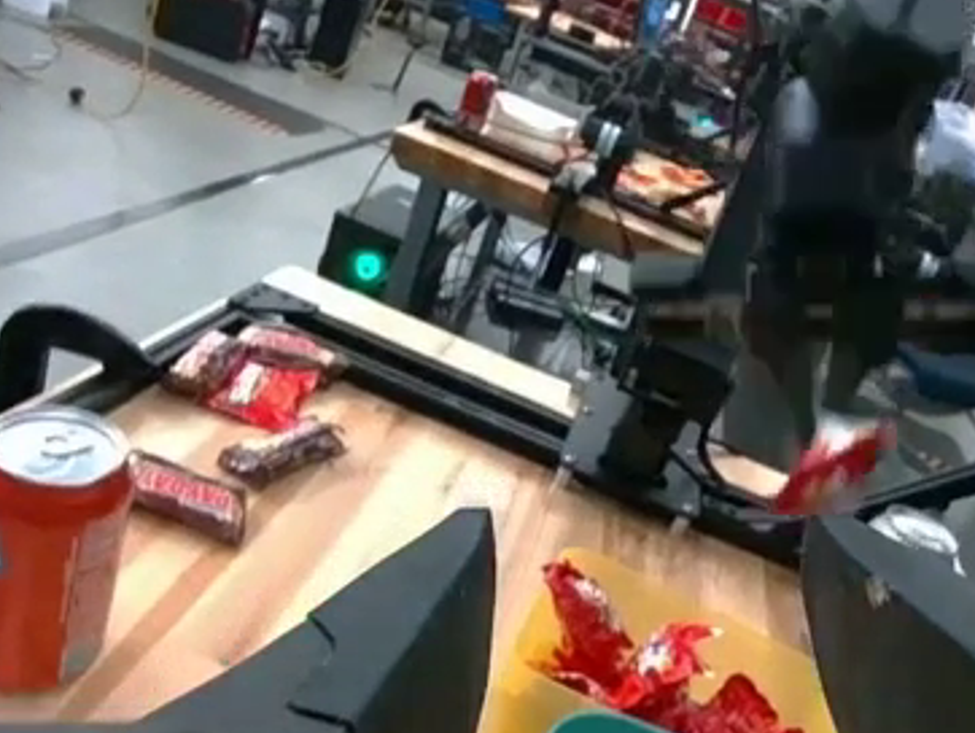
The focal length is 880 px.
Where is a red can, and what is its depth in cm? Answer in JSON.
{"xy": [44, 489], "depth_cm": 35.0}
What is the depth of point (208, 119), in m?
4.276
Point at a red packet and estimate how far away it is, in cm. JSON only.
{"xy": [852, 440], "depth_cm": 38.4}
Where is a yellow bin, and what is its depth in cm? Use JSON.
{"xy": [534, 702], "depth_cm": 45.0}
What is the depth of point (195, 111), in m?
4.315
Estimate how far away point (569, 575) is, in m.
0.530
